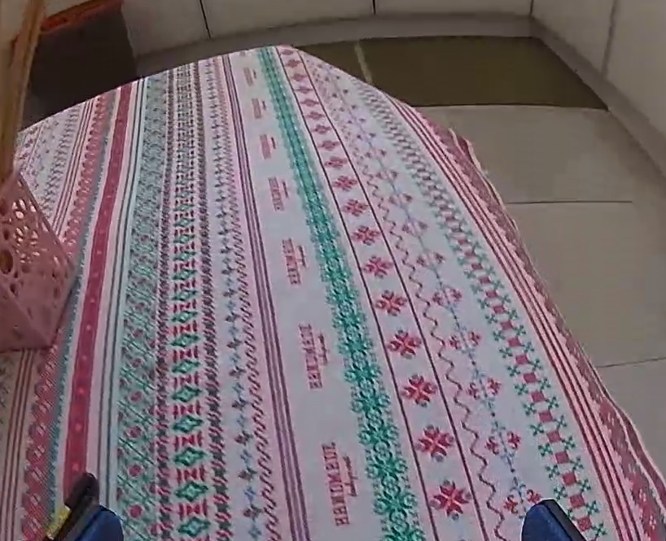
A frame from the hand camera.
From the camera's point of view, which is nearer: point <233, 69> or point <362, 195>?
Answer:
The nearer one is point <362, 195>.
what is distance of point <45, 526> to the camera
In centimeters, please.
Answer:
Looks like 19.5 centimeters.
Compute the norm of the vector from point <45, 526> to point <233, 69>. In centimeters, please.
Answer:
~44.8 centimeters
How much distance separates the camera from point <291, 269> (centimeters)?
Answer:
Its depth is about 29.2 centimeters.
